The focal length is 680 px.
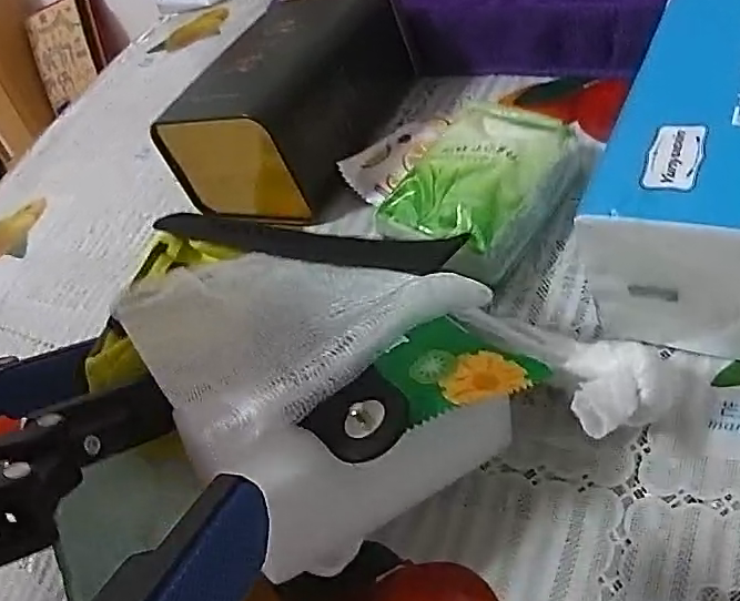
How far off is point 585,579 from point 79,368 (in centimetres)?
17.8

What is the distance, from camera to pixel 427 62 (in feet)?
1.16

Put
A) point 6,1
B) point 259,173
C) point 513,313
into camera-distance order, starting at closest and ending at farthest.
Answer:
point 513,313 < point 259,173 < point 6,1

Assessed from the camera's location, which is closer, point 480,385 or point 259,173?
point 480,385

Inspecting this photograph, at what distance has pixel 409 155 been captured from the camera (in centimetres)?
30.7

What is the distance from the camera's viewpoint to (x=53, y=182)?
471mm

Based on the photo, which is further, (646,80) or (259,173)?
(259,173)

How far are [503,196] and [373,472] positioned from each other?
114 millimetres

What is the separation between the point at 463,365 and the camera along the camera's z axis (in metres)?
0.17

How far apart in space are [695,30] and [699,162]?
0.259ft

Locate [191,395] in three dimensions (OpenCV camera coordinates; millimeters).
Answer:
(-47, 24, 171)

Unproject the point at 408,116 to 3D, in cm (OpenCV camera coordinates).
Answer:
(1.8, -9.3, 34.0)

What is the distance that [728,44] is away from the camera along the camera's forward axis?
197 mm

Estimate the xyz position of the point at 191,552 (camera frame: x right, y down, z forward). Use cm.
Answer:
(-2.7, 3.5, 9.1)

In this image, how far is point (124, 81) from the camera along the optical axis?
55.3 cm

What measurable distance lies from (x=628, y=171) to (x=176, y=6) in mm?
584

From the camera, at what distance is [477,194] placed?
0.24 metres

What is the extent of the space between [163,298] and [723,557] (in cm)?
17.8

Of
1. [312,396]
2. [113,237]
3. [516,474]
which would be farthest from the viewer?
[113,237]

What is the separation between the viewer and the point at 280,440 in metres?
0.16

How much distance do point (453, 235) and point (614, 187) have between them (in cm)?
7.2

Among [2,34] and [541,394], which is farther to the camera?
[2,34]

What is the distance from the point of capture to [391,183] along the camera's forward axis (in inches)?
11.76
